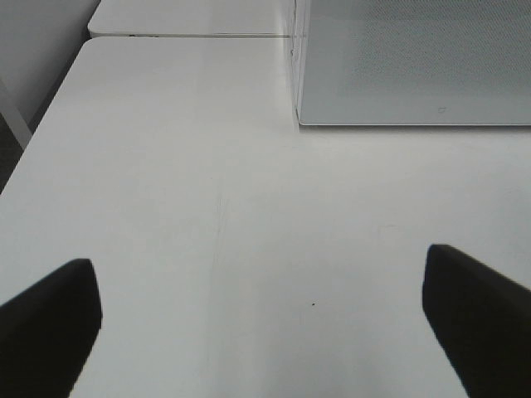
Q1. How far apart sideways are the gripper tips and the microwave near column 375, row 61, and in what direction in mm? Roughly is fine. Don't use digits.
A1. right by one hundred twenty-five millimetres

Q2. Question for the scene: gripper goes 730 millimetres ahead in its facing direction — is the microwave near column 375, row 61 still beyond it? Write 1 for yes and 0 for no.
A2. 0

